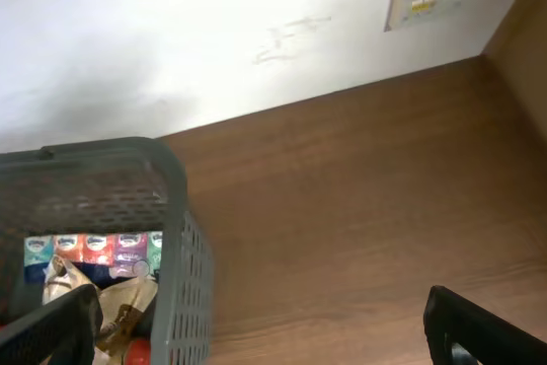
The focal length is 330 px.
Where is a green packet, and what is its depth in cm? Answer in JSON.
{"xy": [152, 249], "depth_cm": 49.7}
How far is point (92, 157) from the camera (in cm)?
36.0
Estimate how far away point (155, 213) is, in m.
0.472
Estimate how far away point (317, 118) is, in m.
0.664
